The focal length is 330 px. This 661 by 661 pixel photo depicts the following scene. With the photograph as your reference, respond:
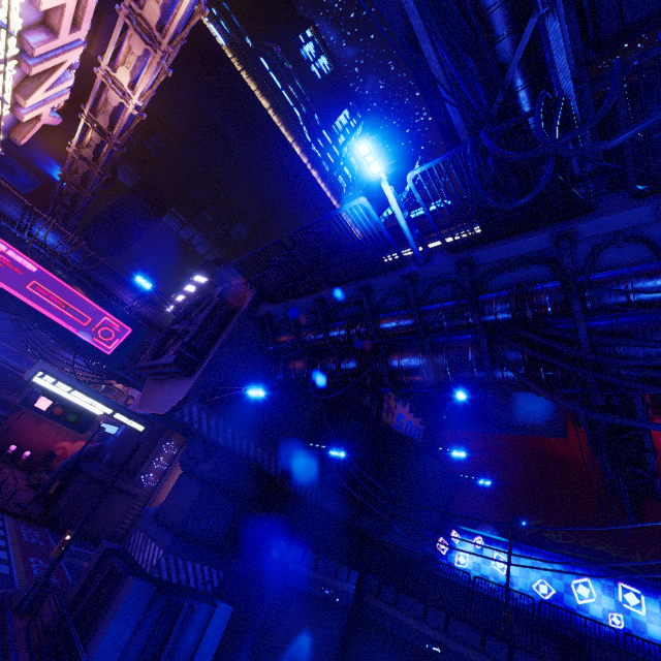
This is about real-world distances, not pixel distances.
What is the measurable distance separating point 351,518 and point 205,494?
32.7 feet

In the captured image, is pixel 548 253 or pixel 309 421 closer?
pixel 548 253

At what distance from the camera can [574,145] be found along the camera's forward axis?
561 centimetres

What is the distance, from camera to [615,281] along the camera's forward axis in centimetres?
630

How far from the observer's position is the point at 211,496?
1286cm

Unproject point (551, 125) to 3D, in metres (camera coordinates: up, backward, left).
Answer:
(3.48, -5.61, -3.74)

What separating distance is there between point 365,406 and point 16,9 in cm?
2515

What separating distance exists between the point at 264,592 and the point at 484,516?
15.8 m

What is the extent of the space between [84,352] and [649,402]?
38.3 meters

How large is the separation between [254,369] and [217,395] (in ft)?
7.56

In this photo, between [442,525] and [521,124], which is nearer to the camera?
[521,124]

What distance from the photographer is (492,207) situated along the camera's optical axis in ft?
14.5

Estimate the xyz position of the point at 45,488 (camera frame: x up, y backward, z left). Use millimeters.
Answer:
(-12368, -25953, 22344)

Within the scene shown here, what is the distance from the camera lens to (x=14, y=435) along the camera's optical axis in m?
39.0

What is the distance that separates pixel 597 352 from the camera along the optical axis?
6785 mm

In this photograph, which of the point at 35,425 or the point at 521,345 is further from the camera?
the point at 35,425

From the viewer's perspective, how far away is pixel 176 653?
1066cm

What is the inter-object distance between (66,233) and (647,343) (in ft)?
95.9

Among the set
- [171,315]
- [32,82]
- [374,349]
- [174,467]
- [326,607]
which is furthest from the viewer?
[174,467]

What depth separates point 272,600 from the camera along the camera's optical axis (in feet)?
43.3

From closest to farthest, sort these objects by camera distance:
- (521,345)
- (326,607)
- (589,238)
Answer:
1. (589,238)
2. (521,345)
3. (326,607)

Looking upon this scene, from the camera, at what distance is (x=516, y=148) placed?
7441 millimetres

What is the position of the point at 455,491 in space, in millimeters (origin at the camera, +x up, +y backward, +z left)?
(-11716, -24109, -9154)
